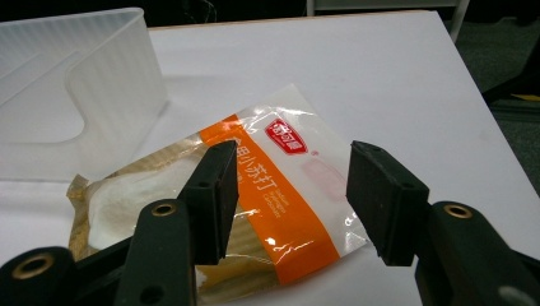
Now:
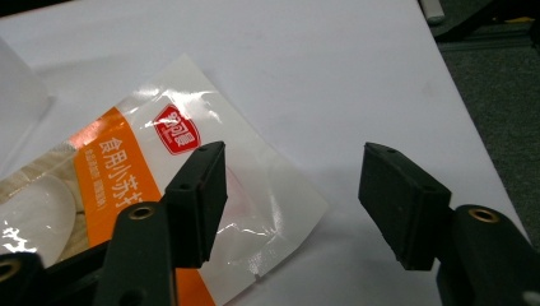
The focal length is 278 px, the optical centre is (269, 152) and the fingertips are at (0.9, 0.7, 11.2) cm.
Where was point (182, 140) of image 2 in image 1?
[293, 146]
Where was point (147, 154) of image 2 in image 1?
[266, 151]
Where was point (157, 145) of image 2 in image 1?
[272, 146]
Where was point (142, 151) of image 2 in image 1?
[261, 148]
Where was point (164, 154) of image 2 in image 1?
[281, 153]
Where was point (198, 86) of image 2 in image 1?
[301, 108]
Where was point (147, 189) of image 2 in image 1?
[274, 174]
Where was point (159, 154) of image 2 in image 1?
[277, 153]
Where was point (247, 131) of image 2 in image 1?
[342, 147]
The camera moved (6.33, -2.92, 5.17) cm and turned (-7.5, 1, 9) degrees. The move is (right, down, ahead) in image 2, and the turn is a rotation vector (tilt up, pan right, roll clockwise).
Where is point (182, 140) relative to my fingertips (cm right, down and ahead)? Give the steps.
Match in image 1: (293, 146)
Lens distortion: small
With the camera's turn undone = (293, 146) rotated by (7.5, -1, -9) degrees = (284, 106)
Shift in x = 284 - 182 = 102 px
Pixels from centre = 284 - 269 = 15 px
Depth = (focal length × move right - pixels from centre × move ahead) / shift = (278 × 6.33 - 15 × 5.17) / 102 = (1759.74 - 77.55) / 102 = 1682.19 / 102 = 16.5 cm
Right of the camera = (x - centre x) × depth / focal length = (182 - 269) × 16.5 / 278 = -5.2 cm
Down from the camera = (y - centre y) × depth / focal length = (140 - 152) × 16.5 / 278 = -0.7 cm
From the fingertips = (right, down, depth) - fingertips = (-5.2, -0.7, 16.5) - (0.9, 0.7, 11.2) = (-6.1, -1.4, 5.3) cm
Would closing now pinch that exact spot? no
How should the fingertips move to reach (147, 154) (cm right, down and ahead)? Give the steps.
Match in image 1: (266, 151)
Lens distortion: small
With the camera's turn undone = (266, 151) rotated by (7.5, -1, -9) degrees = (258, 115)
Shift in x = 258 - 147 = 111 px
Pixels from centre = 258 - 269 = -11 px
Depth = (focal length × move right - pixels from centre × move ahead) / shift = (278 × 6.33 - (-11) × 5.17) / 111 = (1759.74 - (-56.87)) / 111 = 1816.61 / 111 = 16.4 cm
Right of the camera = (x - centre x) × depth / focal length = (147 - 269) × 16.4 / 278 = -7.2 cm
Down from the camera = (y - centre y) × depth / focal length = (154 - 152) × 16.4 / 278 = 0.1 cm
From the fingertips = (right, down, depth) - fingertips = (-7.2, 0.1, 16.4) - (0.9, 0.7, 11.2) = (-8.1, -0.6, 5.2) cm
Would closing now pinch that exact spot? no
